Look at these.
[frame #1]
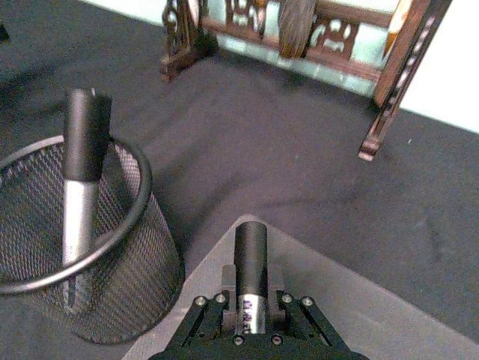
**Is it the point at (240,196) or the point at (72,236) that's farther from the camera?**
the point at (240,196)

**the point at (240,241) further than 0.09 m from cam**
yep

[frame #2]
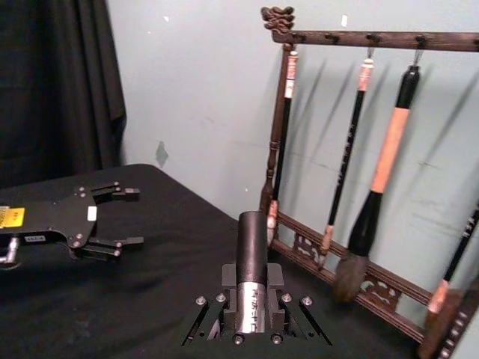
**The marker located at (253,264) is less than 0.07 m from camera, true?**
nope

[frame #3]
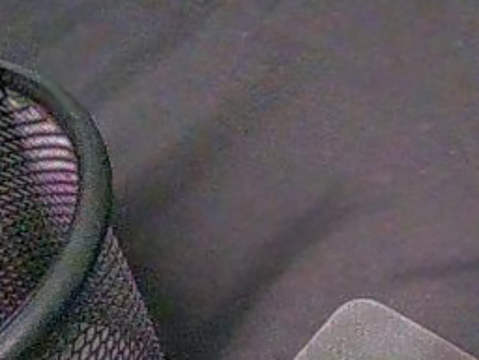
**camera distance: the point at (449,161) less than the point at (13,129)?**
nope

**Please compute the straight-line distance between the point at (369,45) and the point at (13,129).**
roughly 0.180 m

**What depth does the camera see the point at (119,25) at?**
roughly 0.323 m

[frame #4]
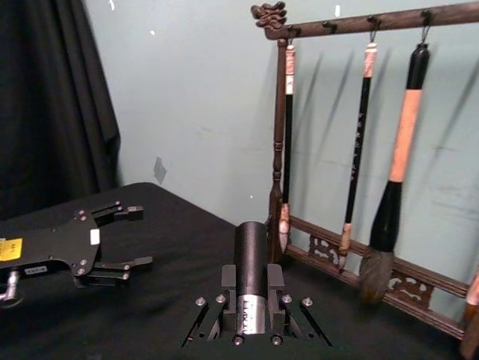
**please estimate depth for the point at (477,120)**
roughly 0.271 m

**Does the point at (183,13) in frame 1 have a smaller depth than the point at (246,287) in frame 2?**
nope

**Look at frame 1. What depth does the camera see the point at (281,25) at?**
roughly 0.256 m

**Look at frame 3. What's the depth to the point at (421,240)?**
roughly 0.232 m

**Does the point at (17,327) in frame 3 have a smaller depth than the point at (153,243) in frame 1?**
yep

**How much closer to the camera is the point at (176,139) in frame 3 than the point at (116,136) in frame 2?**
0.731 m

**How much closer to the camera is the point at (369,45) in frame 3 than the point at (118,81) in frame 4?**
0.513 m

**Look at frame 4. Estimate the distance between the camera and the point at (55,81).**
roughly 0.796 m

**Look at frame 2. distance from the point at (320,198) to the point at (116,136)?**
roughly 0.801 m

